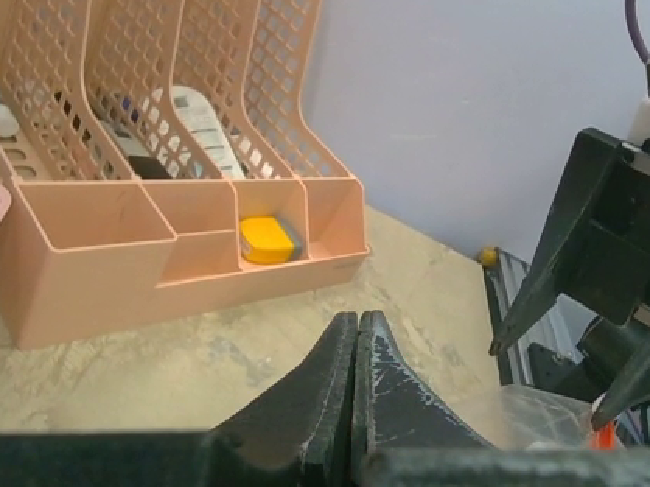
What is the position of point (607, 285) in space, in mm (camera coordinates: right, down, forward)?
(148, 22, 303)

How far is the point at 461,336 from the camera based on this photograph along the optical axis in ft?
2.163

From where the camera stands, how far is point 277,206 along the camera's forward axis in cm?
57.3

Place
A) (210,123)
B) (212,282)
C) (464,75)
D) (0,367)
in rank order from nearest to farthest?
(0,367), (212,282), (210,123), (464,75)

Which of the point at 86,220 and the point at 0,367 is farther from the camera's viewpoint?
the point at 86,220

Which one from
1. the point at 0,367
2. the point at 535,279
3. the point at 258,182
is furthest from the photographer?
the point at 258,182

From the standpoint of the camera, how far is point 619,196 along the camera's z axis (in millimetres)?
293

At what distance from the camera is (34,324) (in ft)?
1.315

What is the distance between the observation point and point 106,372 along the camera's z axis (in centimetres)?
42.8

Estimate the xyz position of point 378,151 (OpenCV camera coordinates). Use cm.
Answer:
(7.3, -12.3, 80.6)

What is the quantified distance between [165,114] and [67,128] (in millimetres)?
82

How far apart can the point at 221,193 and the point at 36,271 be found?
16.4 centimetres

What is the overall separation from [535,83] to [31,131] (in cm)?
55.7

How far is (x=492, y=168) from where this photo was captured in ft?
2.611

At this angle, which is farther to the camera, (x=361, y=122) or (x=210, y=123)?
(x=361, y=122)

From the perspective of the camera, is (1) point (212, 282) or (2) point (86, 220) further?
(1) point (212, 282)

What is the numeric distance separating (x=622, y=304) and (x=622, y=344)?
26.9 centimetres

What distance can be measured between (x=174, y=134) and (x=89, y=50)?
0.167 meters

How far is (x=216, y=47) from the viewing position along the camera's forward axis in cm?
63.5

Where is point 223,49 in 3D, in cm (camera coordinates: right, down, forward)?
(-10.3, -20.0, 62.8)

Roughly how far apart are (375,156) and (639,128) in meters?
0.538

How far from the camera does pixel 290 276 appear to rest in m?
0.556

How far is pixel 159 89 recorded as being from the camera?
568mm
